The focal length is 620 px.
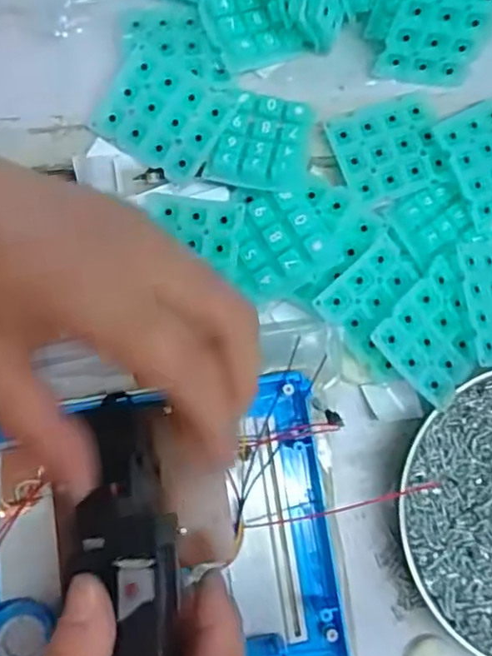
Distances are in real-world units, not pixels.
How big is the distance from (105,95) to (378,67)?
14.4 centimetres

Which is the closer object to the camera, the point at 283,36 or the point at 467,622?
the point at 467,622

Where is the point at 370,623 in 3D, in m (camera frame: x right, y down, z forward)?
(0.059, 0.140, 0.308)

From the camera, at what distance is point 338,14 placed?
0.308 meters

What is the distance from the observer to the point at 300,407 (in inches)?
11.11

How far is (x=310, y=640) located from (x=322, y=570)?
0.029 meters

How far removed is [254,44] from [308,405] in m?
0.184

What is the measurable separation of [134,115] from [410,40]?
0.146 m

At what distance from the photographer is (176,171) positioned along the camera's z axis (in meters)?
0.308

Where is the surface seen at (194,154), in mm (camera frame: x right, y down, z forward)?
(-26, -87, 306)

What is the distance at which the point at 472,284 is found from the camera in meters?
0.304

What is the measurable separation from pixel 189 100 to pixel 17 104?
0.089 meters

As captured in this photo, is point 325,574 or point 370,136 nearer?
point 325,574

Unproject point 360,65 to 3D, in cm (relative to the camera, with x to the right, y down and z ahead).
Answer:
(6.1, -14.1, 32.7)

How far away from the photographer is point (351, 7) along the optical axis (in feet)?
1.031

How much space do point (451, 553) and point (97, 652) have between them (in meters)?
0.167

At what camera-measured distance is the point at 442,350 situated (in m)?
0.302

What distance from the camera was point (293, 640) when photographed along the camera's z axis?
0.276 m

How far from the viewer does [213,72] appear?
1.024 ft

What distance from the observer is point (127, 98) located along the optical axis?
302 millimetres
